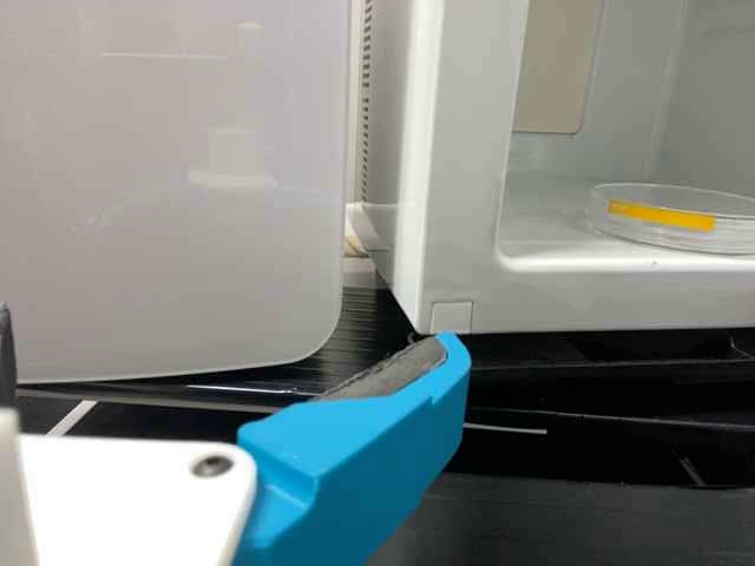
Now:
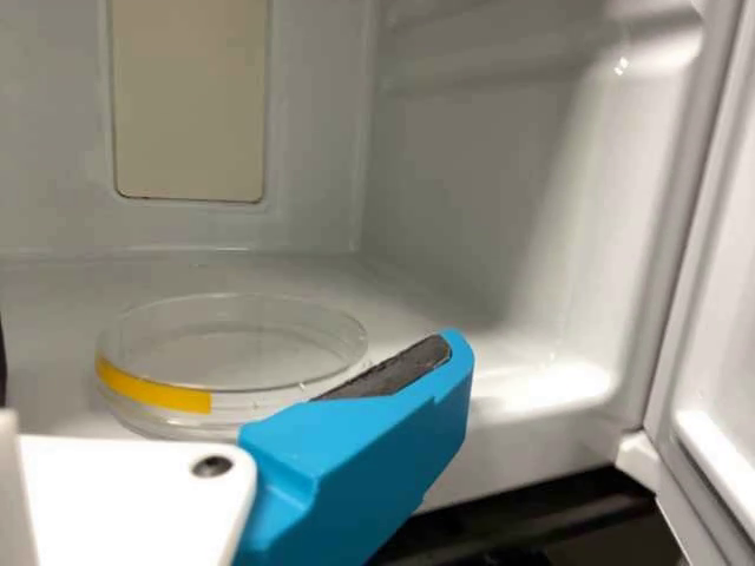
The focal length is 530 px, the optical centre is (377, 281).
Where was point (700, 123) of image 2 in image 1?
out of view
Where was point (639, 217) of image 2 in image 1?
out of view
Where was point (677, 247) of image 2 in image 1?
out of view
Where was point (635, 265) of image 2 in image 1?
out of view
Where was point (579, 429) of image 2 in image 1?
out of view
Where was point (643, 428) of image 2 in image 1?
out of view
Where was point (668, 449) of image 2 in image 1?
out of view
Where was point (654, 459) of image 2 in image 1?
out of view
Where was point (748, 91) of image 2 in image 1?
out of view
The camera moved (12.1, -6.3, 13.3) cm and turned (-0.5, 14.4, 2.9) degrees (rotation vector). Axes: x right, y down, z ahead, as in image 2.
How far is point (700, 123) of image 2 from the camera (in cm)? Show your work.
Same point in image 1: out of view, so can't triangulate
Depth ≈ 17.2 cm
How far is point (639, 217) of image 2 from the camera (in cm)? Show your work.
Same point in image 1: out of view, so can't triangulate
Depth ≈ 18.7 cm
